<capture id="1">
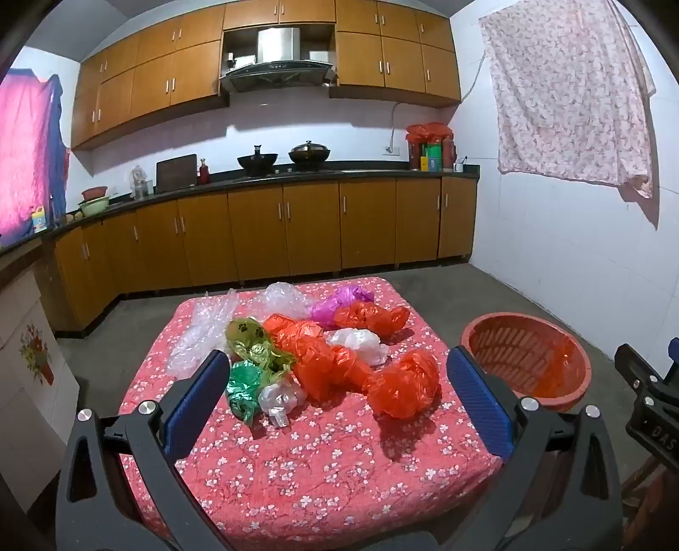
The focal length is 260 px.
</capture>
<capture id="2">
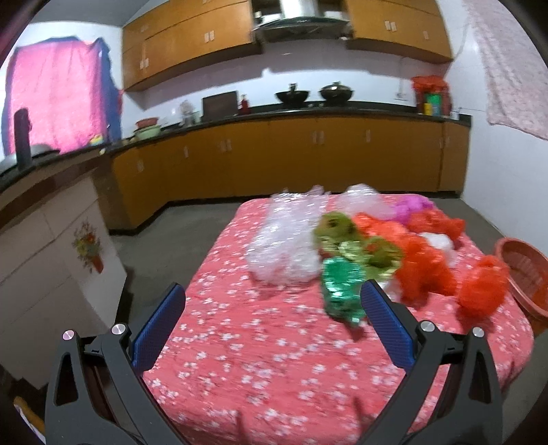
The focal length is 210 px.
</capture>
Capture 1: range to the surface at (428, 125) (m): 2.0
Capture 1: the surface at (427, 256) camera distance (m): 2.0
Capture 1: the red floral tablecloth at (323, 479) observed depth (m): 0.2
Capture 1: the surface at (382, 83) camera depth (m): 1.6
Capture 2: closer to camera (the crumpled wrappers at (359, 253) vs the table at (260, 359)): table
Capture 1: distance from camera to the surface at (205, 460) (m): 0.2
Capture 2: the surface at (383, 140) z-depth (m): 1.5
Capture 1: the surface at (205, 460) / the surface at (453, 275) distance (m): 2.0
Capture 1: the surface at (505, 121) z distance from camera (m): 1.4
